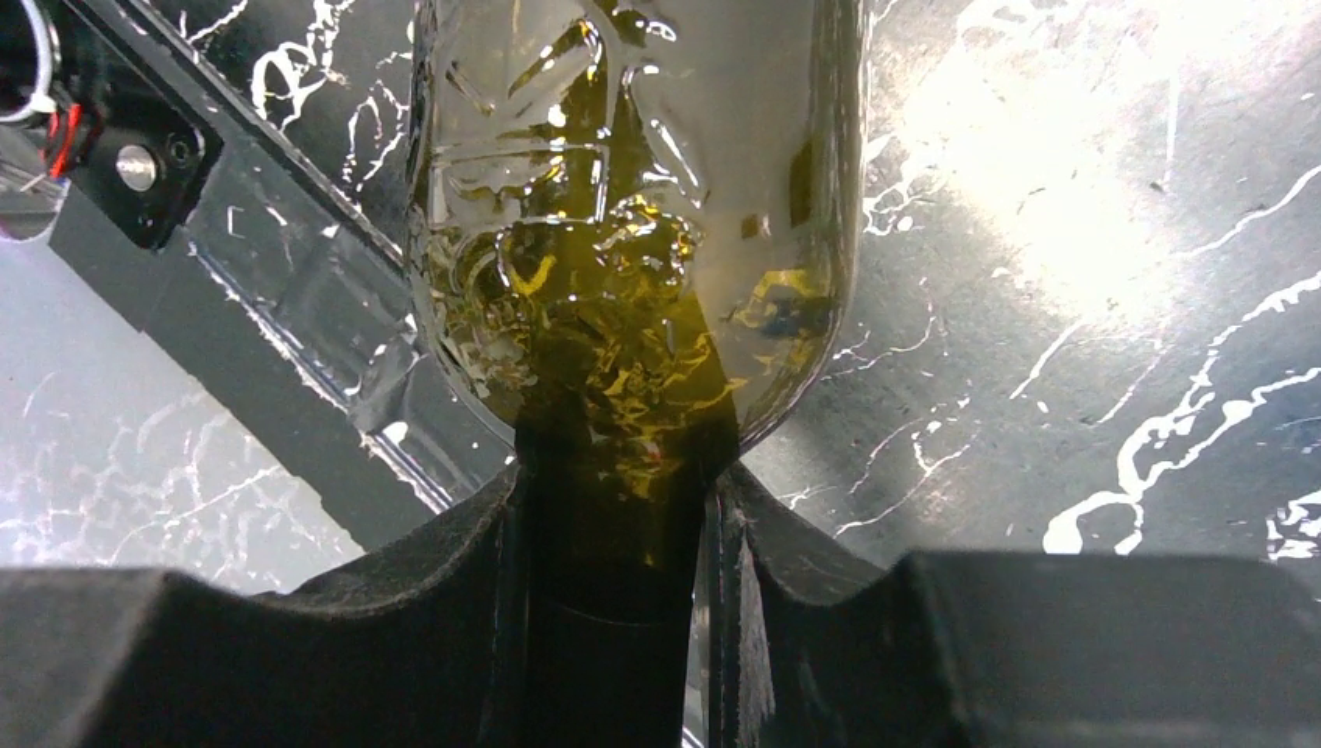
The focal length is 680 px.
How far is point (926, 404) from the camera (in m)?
0.244
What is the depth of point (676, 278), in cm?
9.3
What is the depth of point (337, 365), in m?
0.308
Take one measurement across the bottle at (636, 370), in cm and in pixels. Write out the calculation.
Actual size ≈ 5.9 cm
Opposite edges: (444, 365), (813, 375)
Size in pixels = √((813 − 444)² + (375 − 365)²) = 369 px
